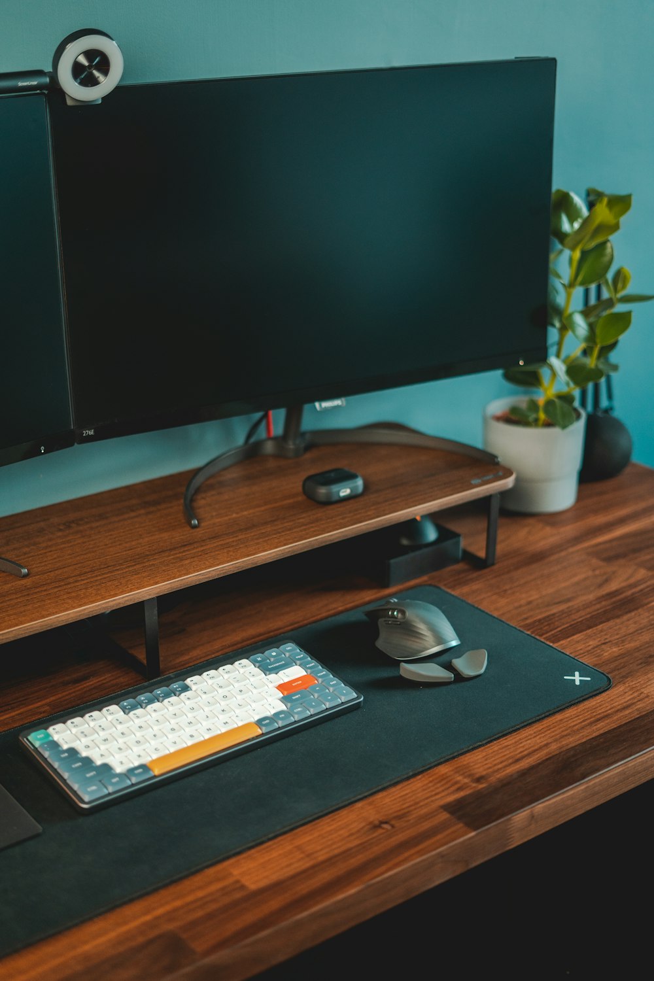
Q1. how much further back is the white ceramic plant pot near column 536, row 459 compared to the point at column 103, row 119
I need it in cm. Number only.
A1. 38

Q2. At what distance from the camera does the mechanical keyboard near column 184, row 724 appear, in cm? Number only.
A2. 146

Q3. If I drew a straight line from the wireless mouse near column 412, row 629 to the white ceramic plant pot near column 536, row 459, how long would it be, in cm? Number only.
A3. 40

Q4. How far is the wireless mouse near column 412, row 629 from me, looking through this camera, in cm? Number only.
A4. 158

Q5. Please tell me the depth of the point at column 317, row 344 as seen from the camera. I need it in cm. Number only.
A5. 172

